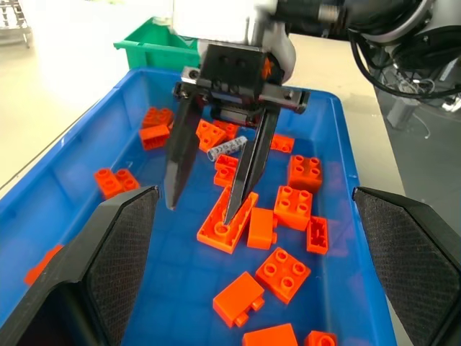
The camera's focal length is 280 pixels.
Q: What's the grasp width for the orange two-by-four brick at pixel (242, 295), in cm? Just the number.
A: 2.0
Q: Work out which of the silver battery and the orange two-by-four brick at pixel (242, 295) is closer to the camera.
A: orange two-by-four brick
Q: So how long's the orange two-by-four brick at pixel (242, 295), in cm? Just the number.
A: 3.2
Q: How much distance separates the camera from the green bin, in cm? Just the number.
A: 32.9
